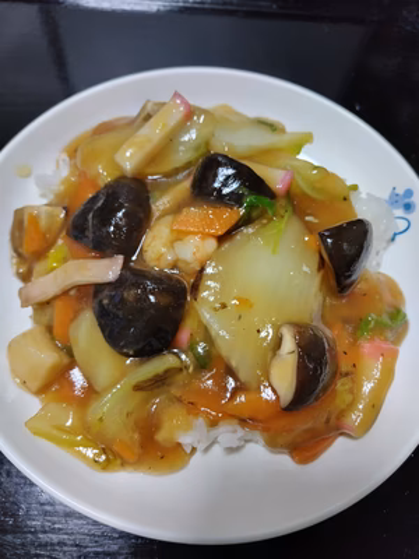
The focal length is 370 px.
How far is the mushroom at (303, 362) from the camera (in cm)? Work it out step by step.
Endpoints: (296, 324), (296, 410)
Physical size ≈ 4.1 cm
Size in pixels = 410 - 324 = 86 px
Distance = focal length × physical size / size in pixels = 370 × 4.1 / 86 = 17.6 cm
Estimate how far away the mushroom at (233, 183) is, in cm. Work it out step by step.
Endpoints: (192, 178), (275, 196)
Physical size ≈ 4.6 cm
Size in pixels = √((275 - 192)² + (196 - 178)²) = 85 px
Distance = focal length × physical size / size in pixels = 370 × 4.6 / 85 = 20.0 cm
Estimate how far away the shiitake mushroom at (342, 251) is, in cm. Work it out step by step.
Endpoints: (345, 221), (345, 293)
Physical size ≈ 3.8 cm
Size in pixels = 293 - 221 = 72 px
Distance = focal length × physical size / size in pixels = 370 × 3.8 / 72 = 19.5 cm
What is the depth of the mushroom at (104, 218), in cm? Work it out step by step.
Endpoints: (131, 177), (95, 253)
Physical size ≈ 4.2 cm
Size in pixels = √((131 - 95)² + (253 - 177)²) = 84 px
Distance = focal length × physical size / size in pixels = 370 × 4.2 / 84 = 18.5 cm
